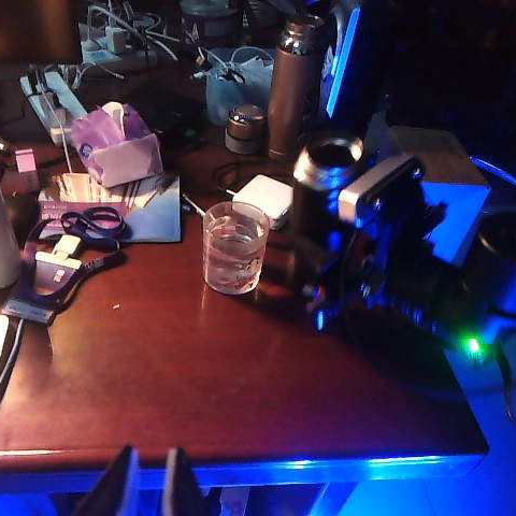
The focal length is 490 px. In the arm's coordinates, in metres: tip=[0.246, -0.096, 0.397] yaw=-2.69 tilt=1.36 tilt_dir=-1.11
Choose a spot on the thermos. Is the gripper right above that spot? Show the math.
Thermos: pixel (320, 210)
Where the gripper would land: below the image
Error right in the image: about 0.108 m
Error up in the image: about 0.302 m
Image right, in the arm's axes = (cos(yaw), sin(yaw)) = (cos(-2.69), sin(-2.69)) = (-0.900, -0.436)
Image up, in the arm's axes = (-sin(yaw), cos(yaw)) = (0.436, -0.900)
Move = error right * image right + error up * image up = 0.108 * (-0.900, -0.436) + 0.302 * (0.436, -0.900) = (0.034, -0.319) m
New position = tip + move = (0.246, -0.096) + (0.034, -0.319) = (0.280, -0.415) m
Distance to move = sqrt(0.034^2 + (-0.319)^2) = 0.321 m
Lined up (within 0.02 m)? 0.321 >= 0.02, so no
